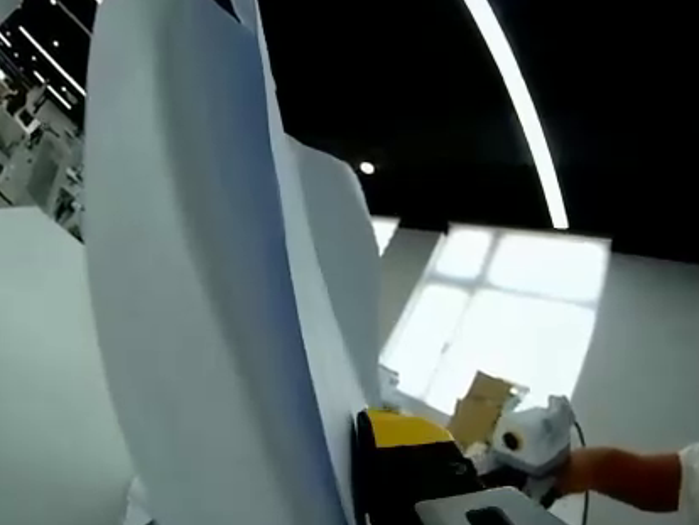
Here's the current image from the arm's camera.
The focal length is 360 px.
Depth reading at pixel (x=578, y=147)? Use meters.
2.18
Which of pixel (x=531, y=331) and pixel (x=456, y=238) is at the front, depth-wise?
pixel (x=531, y=331)
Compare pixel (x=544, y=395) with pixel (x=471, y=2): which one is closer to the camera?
pixel (x=471, y=2)
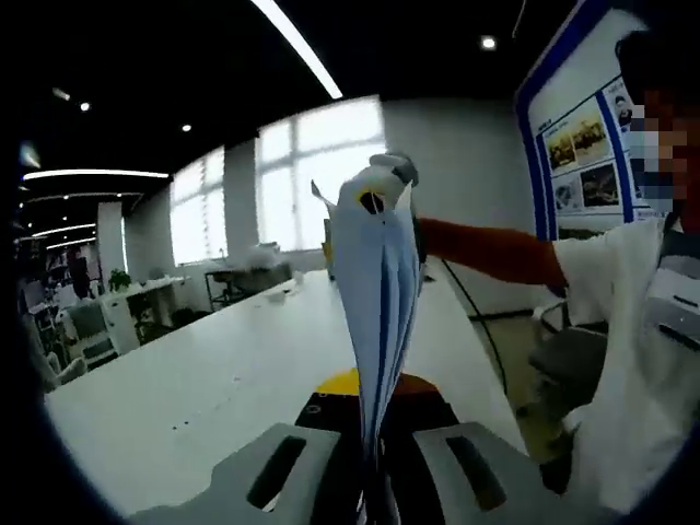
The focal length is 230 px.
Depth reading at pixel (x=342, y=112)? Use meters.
2.32
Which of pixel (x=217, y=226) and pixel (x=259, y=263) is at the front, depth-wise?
pixel (x=259, y=263)
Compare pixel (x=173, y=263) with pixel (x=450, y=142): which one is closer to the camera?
pixel (x=450, y=142)
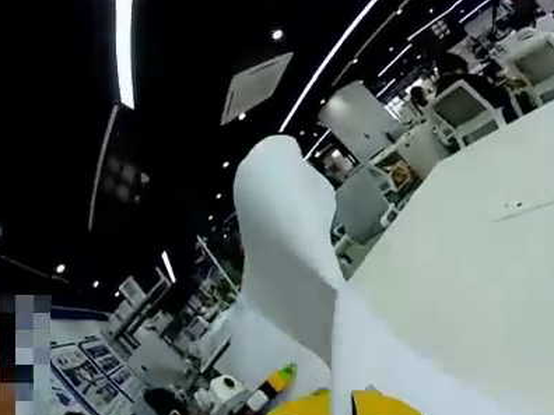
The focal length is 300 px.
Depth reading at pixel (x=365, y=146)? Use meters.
5.45
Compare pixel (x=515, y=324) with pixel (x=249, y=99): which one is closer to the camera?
pixel (x=515, y=324)
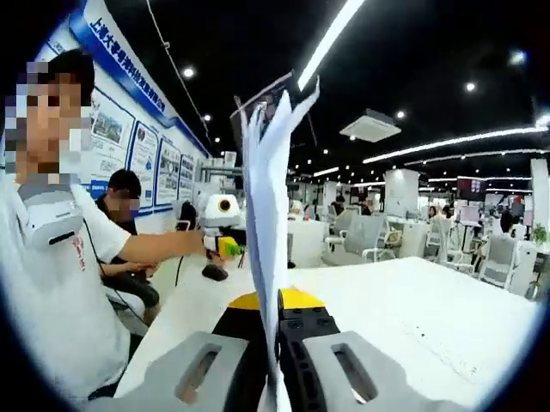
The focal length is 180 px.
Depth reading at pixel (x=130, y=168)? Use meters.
1.56
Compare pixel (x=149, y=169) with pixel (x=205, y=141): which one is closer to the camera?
pixel (x=149, y=169)
